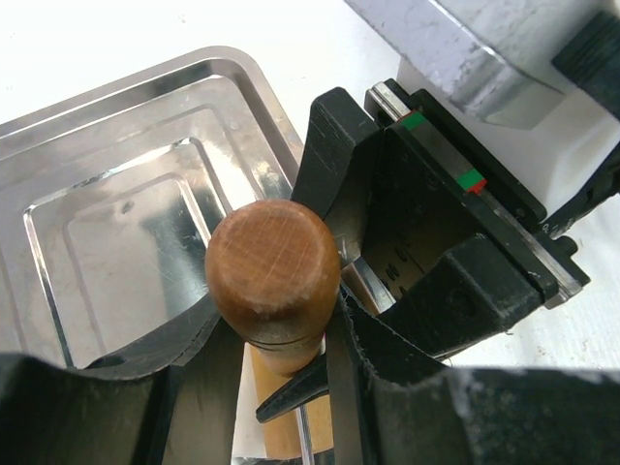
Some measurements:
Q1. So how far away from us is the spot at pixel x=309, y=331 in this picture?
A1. approx. 93 mm

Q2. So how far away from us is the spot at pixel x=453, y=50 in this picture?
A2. approx. 71 mm

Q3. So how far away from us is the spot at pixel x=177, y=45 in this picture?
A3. approx. 334 mm

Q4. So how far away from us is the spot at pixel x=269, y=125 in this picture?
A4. approx. 308 mm

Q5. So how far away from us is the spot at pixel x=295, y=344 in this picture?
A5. approx. 86 mm

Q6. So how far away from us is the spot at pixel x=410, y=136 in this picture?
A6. approx. 115 mm

